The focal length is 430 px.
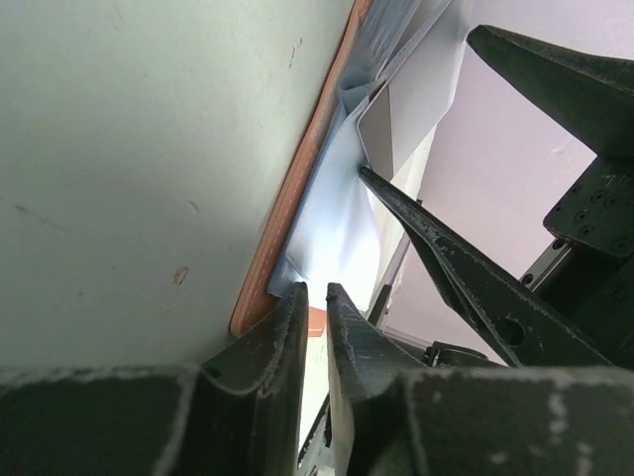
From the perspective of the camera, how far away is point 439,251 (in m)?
0.15

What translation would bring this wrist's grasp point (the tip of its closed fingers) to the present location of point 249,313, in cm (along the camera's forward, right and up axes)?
(-2.8, -1.8, -0.3)

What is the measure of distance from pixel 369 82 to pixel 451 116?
51.2cm

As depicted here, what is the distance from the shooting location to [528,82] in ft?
0.53

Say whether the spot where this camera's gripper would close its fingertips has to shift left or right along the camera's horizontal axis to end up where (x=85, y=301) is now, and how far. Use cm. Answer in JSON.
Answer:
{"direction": "left", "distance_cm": 3.3}

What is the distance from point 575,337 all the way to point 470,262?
0.122 ft

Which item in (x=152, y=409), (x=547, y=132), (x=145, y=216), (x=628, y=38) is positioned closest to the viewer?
(x=152, y=409)

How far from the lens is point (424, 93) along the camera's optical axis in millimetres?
182

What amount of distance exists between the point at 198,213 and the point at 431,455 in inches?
2.58

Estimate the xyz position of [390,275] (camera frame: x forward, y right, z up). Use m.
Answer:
(0.558, 0.097, -0.049)

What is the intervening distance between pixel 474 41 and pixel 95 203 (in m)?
0.15

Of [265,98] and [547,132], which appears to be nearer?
[265,98]

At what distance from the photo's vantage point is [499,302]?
0.447ft

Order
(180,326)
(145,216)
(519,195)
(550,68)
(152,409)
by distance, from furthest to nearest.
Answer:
1. (519,195)
2. (550,68)
3. (180,326)
4. (145,216)
5. (152,409)

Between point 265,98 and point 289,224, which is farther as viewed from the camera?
point 289,224

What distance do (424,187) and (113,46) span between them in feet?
2.17

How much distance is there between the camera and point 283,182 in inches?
4.72

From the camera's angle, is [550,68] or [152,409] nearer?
[152,409]

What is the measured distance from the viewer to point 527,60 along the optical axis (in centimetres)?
15.0

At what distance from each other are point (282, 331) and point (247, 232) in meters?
0.03

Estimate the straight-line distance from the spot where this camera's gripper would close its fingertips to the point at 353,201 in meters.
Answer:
0.04

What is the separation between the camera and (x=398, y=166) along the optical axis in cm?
20.4

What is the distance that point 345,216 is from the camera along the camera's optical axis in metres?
0.17

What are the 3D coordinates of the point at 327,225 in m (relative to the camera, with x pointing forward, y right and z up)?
(0.158, 0.004, 0.005)

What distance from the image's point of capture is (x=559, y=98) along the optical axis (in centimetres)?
15.7

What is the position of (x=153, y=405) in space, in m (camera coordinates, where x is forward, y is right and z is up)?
(0.032, -0.012, -0.013)

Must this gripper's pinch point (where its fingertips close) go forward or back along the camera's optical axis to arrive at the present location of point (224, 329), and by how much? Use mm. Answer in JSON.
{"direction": "back", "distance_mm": 36}
